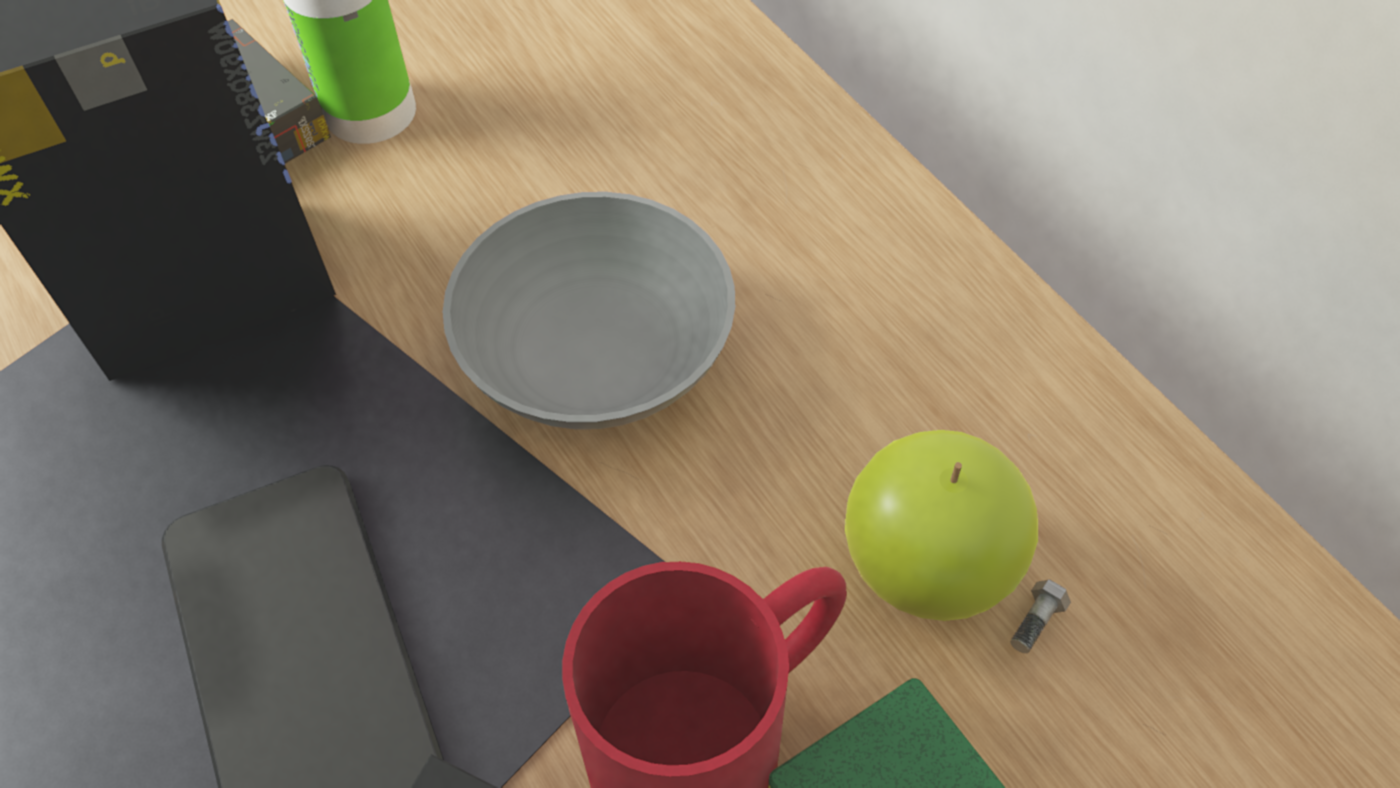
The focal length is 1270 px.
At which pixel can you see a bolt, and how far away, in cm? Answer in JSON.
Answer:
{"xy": [1040, 613], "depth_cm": 46.5}

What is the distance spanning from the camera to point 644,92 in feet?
2.088

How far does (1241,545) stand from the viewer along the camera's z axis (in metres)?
0.491

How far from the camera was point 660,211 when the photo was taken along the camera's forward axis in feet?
1.790

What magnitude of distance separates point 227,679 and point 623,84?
344 mm

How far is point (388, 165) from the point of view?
61.0 cm

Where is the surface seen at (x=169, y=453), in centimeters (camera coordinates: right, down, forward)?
(-21.7, 2.4, 51.9)

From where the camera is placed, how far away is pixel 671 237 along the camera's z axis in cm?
54.9

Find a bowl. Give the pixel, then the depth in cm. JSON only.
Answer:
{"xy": [589, 309], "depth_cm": 55.4}

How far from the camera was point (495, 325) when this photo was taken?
0.541 meters

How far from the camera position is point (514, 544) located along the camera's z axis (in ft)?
1.618

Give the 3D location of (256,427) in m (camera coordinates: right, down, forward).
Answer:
(-0.184, 0.014, 0.525)

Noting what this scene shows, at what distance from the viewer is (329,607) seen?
1.543ft

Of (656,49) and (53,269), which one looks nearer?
(53,269)

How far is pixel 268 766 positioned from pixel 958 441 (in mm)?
265

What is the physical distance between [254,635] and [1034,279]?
1.170ft

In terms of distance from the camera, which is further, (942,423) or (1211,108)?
(1211,108)

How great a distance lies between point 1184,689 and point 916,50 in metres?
0.447
